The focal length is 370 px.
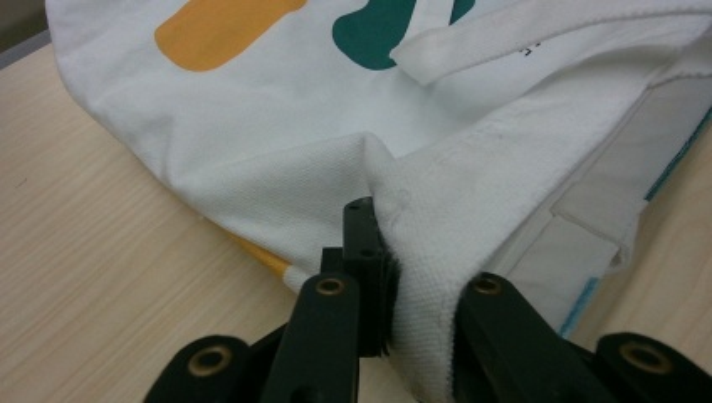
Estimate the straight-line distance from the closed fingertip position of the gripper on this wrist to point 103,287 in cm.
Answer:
17.0

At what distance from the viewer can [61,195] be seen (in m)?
0.243

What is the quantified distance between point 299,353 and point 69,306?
19.9 centimetres

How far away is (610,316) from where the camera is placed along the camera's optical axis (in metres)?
0.132

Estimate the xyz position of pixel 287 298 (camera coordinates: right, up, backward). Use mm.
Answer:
(-32, -45, -171)

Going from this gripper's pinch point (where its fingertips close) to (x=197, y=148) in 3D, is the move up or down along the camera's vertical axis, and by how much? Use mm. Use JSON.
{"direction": "up", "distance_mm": 33}

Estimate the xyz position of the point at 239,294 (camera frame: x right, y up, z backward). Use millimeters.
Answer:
(-57, -45, -178)

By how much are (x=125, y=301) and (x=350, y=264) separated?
16.4 centimetres

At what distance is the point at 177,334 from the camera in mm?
171

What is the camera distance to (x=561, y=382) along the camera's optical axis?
0.165ft

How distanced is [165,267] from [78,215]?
0.281 ft

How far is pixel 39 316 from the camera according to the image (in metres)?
0.190

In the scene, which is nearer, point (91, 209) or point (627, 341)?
point (627, 341)

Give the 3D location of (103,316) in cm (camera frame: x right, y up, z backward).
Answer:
(-12.8, -5.8, -18.3)

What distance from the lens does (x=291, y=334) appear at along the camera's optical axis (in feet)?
0.195

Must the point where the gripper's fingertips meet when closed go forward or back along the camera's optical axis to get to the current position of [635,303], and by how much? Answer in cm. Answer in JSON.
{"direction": "forward", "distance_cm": 2.8}

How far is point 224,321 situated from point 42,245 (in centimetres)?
14.0

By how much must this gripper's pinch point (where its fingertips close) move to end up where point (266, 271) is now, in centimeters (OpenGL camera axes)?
(-5.5, -2.7, -6.8)

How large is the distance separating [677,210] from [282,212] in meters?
0.170

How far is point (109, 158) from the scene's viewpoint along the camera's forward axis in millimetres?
257

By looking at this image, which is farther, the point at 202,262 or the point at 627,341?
the point at 202,262

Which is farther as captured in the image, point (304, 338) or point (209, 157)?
point (209, 157)

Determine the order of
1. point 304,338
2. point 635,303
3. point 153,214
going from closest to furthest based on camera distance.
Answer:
point 304,338
point 635,303
point 153,214

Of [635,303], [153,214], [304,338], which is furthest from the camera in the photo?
[153,214]

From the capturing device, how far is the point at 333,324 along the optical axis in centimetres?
6.1

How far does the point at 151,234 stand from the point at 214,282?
0.058 metres

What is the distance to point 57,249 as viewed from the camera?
0.706 ft
